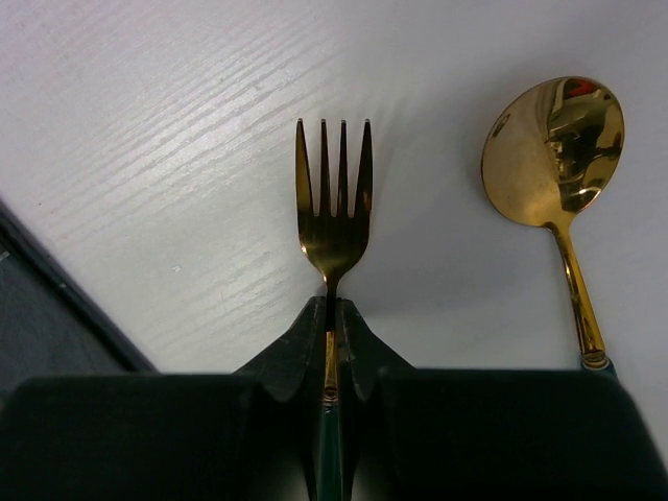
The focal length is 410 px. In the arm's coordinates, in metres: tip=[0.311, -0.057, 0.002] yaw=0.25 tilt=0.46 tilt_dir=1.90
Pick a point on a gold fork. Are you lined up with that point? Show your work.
Gold fork: pixel (334, 240)
Going straight down, the gripper lands at: (330, 304)
Error right in the picture ≈ 0.002 m
Error up in the picture ≈ 0.027 m
Picture right, in the arm's axes = (cos(yaw), sin(yaw)) = (cos(0.25), sin(0.25)) = (0.969, 0.247)
Picture up, in the arm's axes = (-sin(yaw), cos(yaw)) = (-0.247, 0.969)
Move = error right × picture right + error up × picture up = 0.002 × (0.969, 0.247) + 0.027 × (-0.247, 0.969) = (-0.005, 0.027) m
Target = tip + move = (0.311, -0.057) + (-0.005, 0.027) = (0.306, -0.030) m
Distance to move = √((-0.005)² + 0.027²) = 0.027 m
Lined up (within 0.02 m)? 0.027 ≥ 0.02, so no
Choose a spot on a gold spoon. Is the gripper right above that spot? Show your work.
Gold spoon: pixel (553, 146)
Going straight down, the gripper lands at: (330, 304)
Error right in the picture ≈ 0.063 m
Error up in the picture ≈ 0.058 m
Picture right, in the arm's axes = (cos(yaw), sin(yaw)) = (cos(0.25), sin(0.25)) = (0.969, 0.247)
Picture up, in the arm's axes = (-sin(yaw), cos(yaw)) = (-0.247, 0.969)
Move = error right × picture right + error up × picture up = 0.063 × (0.969, 0.247) + 0.058 × (-0.247, 0.969) = (0.047, 0.072) m
Target = tip + move = (0.311, -0.057) + (0.047, 0.072) = (0.358, 0.015) m
Distance to move = √(0.047² + 0.072²) = 0.086 m
Lined up (within 0.02 m)? 0.086 ≥ 0.02, so no
